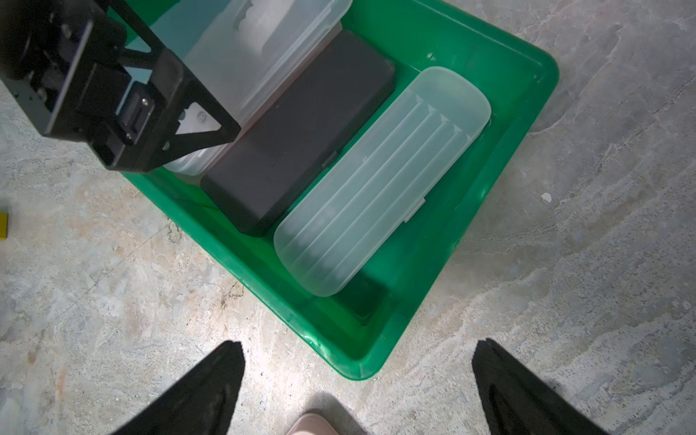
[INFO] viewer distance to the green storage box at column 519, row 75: 18.6 centimetres
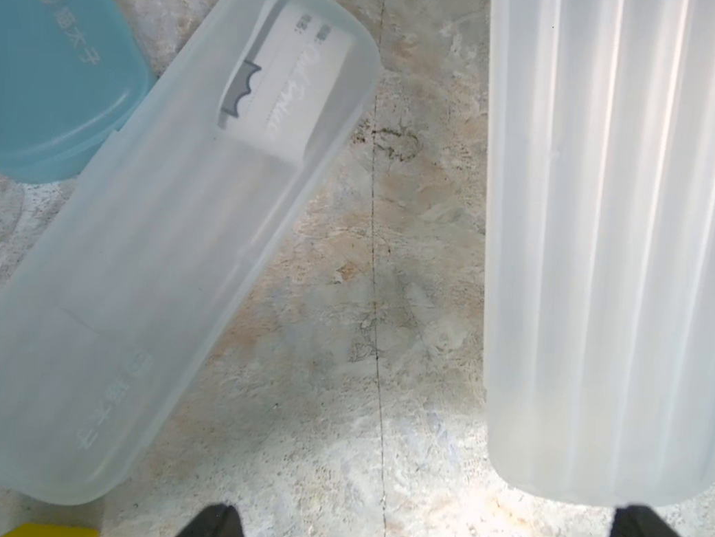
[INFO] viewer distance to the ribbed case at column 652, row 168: 10.2 centimetres
